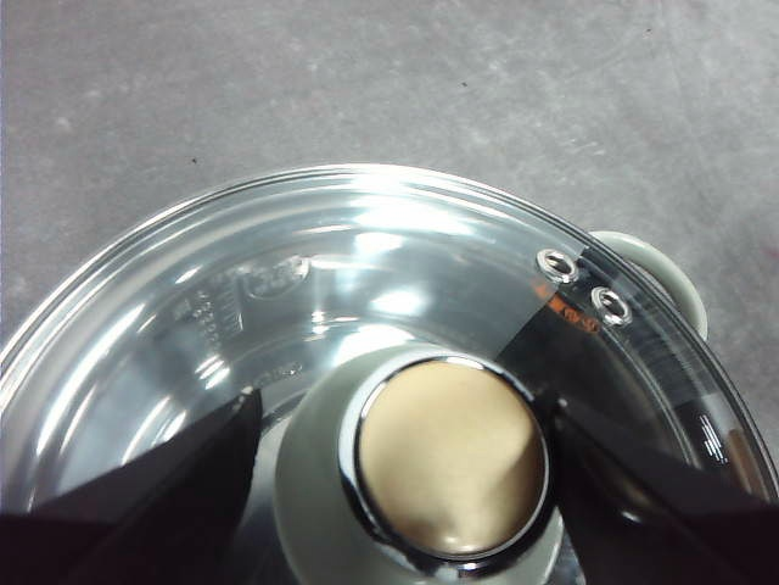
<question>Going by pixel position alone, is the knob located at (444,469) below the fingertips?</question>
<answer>Yes.</answer>
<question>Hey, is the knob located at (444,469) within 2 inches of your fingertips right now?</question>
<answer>Yes.</answer>
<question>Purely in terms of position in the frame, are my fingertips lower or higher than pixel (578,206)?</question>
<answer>Lower.</answer>
